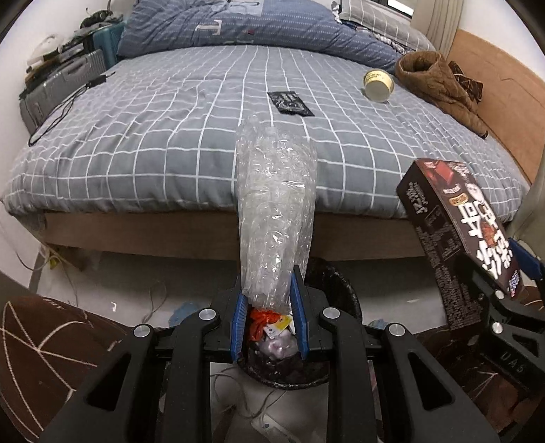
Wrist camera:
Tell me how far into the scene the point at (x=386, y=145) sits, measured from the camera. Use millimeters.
Looks like 301mm.
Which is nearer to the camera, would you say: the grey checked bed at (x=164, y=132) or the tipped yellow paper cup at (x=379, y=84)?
The grey checked bed is closer to the camera.
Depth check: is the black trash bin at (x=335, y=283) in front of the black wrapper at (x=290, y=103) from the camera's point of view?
no
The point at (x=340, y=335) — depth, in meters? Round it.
I'd estimate 0.06m.
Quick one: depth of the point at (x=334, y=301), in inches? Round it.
Roughly 18in from the viewpoint.
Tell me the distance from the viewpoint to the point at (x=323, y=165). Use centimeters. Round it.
Roughly 27cm from the viewpoint.
